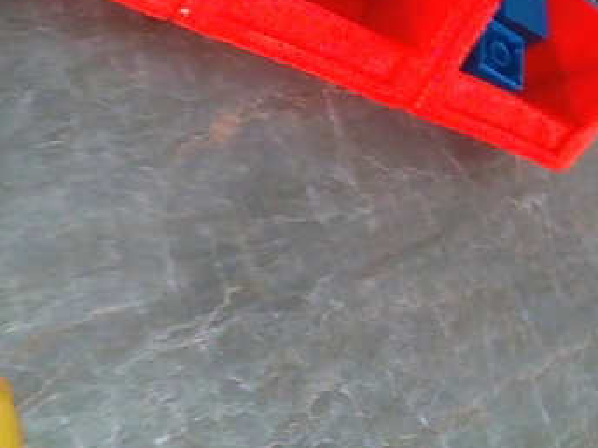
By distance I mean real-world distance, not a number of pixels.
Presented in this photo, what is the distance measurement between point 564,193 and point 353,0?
0.619ft

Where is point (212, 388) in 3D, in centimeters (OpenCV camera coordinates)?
(-3.4, 6.4, 28.1)

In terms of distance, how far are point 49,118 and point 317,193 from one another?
0.404 ft

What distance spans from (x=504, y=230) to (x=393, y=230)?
0.084 meters

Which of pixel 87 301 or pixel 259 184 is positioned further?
pixel 259 184

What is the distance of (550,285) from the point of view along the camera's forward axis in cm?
40.3

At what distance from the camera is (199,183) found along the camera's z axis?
293 millimetres

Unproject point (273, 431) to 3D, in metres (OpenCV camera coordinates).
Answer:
(-0.010, 0.085, 0.292)

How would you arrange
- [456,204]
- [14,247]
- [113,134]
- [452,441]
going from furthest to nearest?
1. [456,204]
2. [452,441]
3. [113,134]
4. [14,247]

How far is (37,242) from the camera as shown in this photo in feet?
0.836

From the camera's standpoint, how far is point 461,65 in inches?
13.47

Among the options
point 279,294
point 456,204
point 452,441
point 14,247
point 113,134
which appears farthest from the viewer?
point 456,204

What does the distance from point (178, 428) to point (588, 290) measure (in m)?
0.274

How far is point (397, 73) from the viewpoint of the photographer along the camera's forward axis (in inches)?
12.19

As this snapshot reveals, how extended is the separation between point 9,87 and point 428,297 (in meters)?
0.216

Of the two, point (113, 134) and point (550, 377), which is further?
point (550, 377)

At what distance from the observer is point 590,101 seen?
36.9cm

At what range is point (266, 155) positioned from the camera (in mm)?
313

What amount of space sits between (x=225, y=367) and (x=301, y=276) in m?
0.053

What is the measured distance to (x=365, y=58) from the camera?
11.89 inches

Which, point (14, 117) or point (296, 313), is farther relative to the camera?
point (296, 313)

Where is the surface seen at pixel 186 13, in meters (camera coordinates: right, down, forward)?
(-0.044, -0.083, 0.265)

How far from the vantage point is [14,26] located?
0.262 meters
